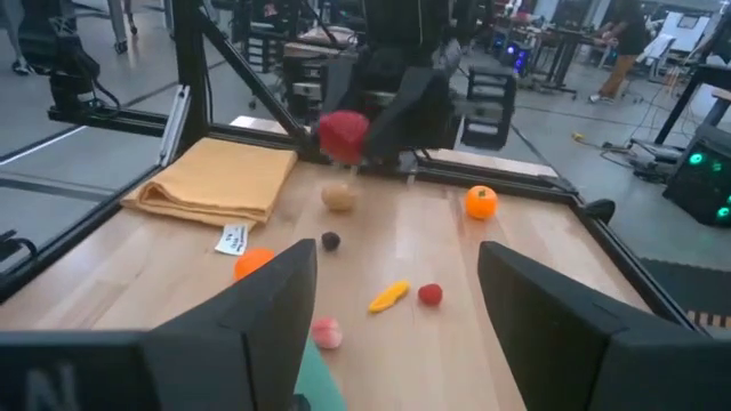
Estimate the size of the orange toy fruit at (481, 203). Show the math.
Physical span ≈ 5.2 cm
Edge pixels: (481, 186), (481, 218)
Apparent span = 218 - 186 = 32 px
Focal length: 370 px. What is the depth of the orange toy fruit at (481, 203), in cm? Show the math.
Depth = focal length * physical span / apparent span = 370 * 5.2 / 32 = 60.1 cm
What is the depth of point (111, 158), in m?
2.225
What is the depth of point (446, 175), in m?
0.697
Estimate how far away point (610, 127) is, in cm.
439.3
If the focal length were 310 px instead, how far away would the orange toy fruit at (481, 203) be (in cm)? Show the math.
Depth = focal length * physical span / apparent span = 310 * 5.2 / 32 = 50.4 cm
